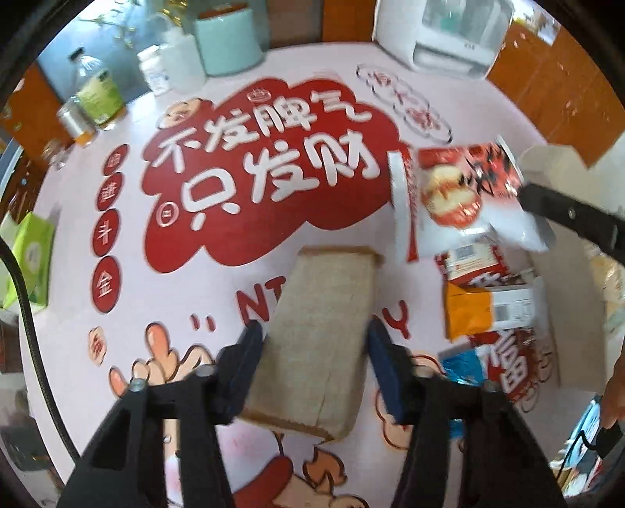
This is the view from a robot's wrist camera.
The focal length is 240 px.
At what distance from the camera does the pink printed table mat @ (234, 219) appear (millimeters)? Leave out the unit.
203
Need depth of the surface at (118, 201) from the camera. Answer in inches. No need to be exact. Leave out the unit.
8
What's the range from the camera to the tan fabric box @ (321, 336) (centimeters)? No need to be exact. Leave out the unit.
12
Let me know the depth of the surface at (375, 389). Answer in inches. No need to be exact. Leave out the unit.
6
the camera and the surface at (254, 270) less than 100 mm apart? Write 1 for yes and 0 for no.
0
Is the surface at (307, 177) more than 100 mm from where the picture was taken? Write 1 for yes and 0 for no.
1
